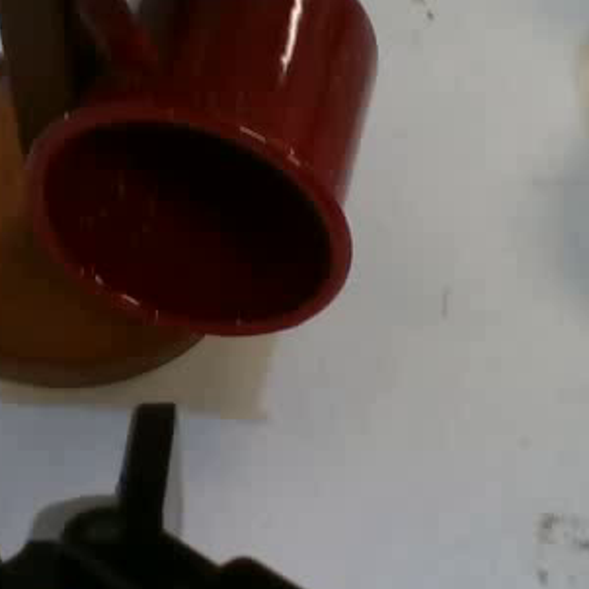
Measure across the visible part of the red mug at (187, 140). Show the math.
Actual size ≈ 8.6 cm
Opposite edges: (54, 123), (352, 163)
Size in pixels = √((352 - 54)² + (163 - 123)²) = 301 px
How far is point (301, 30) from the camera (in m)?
0.347
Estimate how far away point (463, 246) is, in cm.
44.6
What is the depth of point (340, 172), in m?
0.335
